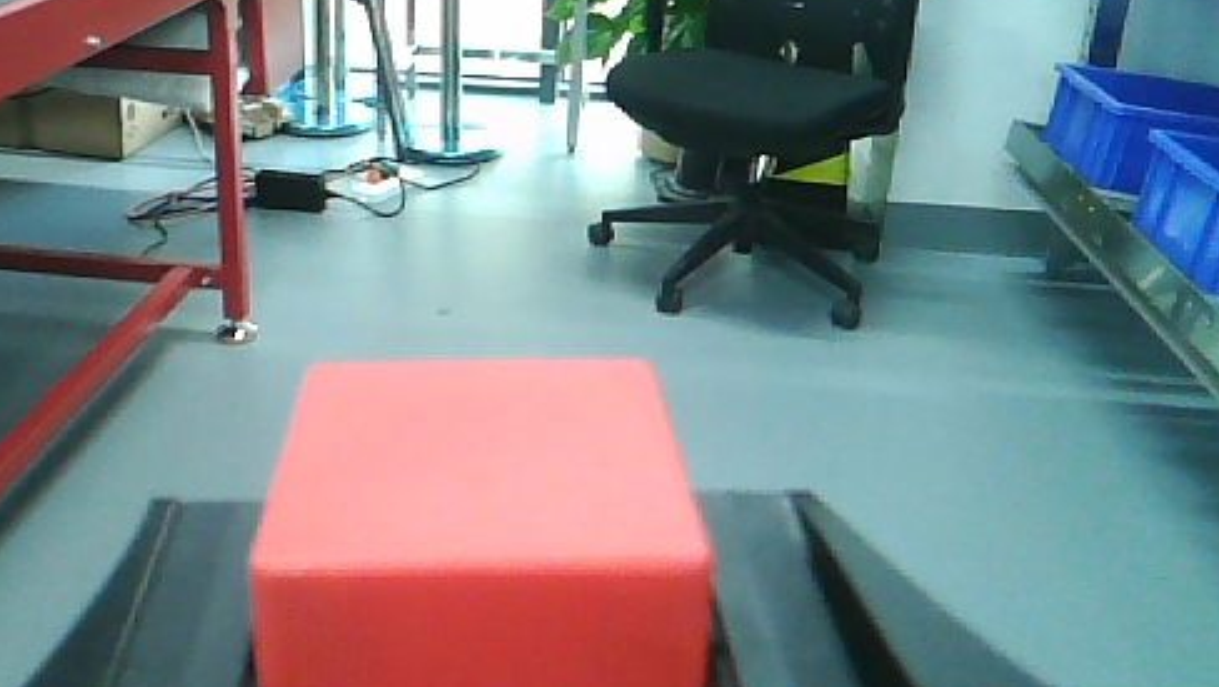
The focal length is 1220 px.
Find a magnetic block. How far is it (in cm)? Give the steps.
Position in the image: (480, 558)
Opposite edges: (256, 620), (708, 620)
Size in pixels = 708 − 256 = 452 px
Real size ≈ 3.3 cm
Depth = focal length × real size / size in pixels = 1220 × 3.3 / 452 = 8.9 cm
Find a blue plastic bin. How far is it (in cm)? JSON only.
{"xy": [1202, 201], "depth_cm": 179.0}
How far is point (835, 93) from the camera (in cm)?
244.3
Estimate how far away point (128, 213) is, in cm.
302.3
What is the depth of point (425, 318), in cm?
248.7
